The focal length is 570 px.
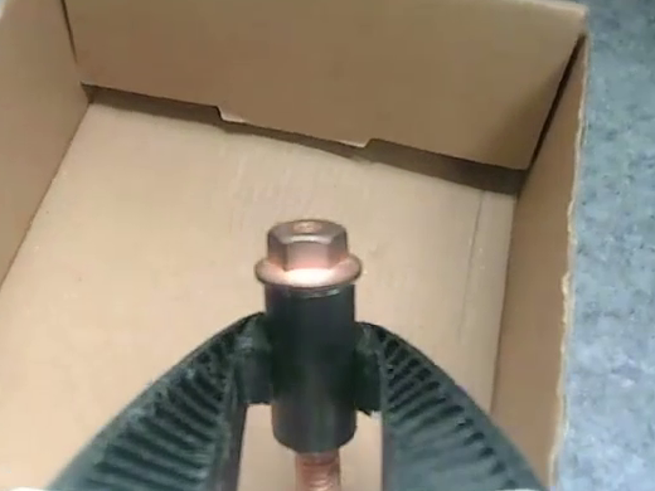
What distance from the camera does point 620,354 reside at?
0.167m

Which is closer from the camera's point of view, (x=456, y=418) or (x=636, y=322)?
(x=456, y=418)

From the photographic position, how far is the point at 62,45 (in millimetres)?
176

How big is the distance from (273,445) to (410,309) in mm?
55

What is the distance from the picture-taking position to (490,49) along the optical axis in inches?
6.02

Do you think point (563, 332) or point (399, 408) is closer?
point (399, 408)

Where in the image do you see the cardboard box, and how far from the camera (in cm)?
(314, 59), 16.8 cm

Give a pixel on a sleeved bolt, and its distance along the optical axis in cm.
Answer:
[307,256], 10.1 cm

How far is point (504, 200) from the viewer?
0.184 metres

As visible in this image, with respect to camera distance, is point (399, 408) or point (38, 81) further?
point (38, 81)

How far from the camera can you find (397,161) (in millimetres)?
189

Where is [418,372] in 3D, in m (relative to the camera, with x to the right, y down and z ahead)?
(0.017, 0.023, 0.105)

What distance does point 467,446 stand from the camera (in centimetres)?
8.8

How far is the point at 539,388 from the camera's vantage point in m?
0.124

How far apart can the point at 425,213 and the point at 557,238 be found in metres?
0.055

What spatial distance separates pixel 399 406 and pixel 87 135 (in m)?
0.150

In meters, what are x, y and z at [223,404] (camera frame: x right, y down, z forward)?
(-0.017, 0.027, 0.096)

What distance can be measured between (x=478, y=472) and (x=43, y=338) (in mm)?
137

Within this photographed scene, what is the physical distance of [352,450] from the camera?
159 millimetres
